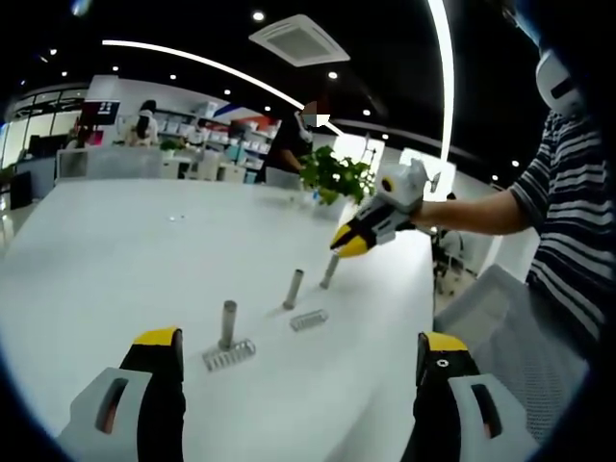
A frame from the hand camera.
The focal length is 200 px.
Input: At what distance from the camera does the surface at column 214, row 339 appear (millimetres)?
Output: 179 millimetres.
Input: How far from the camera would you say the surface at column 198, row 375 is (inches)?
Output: 5.2 inches.
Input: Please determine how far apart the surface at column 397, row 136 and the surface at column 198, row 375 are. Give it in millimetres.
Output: 5559 millimetres.
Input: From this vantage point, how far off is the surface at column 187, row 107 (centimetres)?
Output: 342.8 centimetres.
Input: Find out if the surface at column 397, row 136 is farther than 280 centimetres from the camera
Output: Yes.
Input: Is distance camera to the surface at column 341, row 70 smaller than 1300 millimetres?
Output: No.
